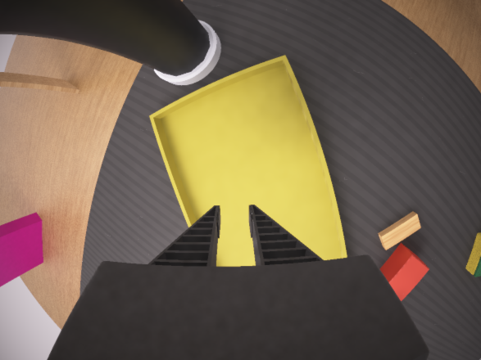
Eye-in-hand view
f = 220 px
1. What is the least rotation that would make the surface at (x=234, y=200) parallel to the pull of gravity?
90°
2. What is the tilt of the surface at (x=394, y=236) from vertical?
90°
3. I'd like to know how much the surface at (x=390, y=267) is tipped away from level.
90°
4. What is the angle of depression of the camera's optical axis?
75°
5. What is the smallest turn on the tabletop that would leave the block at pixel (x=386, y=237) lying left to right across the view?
33°
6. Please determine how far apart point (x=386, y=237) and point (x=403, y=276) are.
2 inches
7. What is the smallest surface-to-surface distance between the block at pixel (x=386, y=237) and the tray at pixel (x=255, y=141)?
2 inches
